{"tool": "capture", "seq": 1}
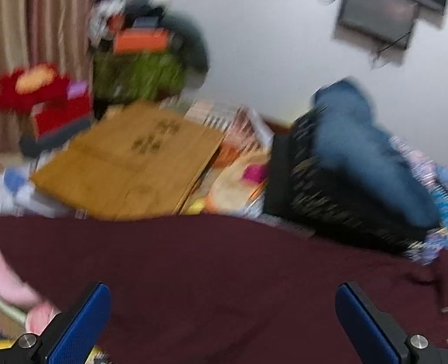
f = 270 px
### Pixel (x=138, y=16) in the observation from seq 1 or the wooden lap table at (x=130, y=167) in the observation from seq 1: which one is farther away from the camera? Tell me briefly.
Farther: pixel (x=138, y=16) in the observation from seq 1

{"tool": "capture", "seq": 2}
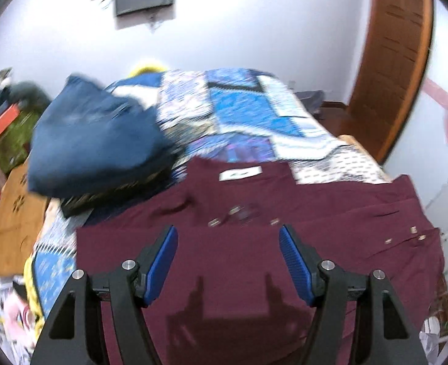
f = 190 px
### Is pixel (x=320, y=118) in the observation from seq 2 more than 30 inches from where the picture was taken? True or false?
true

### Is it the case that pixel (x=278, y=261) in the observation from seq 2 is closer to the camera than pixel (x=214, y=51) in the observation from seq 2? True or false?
true

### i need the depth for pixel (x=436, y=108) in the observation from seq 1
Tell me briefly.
Roughly 45.5 inches.

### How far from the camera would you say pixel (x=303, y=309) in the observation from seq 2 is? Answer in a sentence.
The depth is 6.6 inches.

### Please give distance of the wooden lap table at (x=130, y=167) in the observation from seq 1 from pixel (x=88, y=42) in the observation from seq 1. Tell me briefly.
About 51.0 inches, straight-line.

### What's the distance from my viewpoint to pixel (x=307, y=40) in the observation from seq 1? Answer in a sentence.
I'd say 53.1 inches.

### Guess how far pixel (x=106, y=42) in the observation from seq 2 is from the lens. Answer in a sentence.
Pixel (x=106, y=42) in the observation from seq 2 sits about 34.0 inches away.

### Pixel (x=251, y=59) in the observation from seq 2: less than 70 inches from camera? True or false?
true

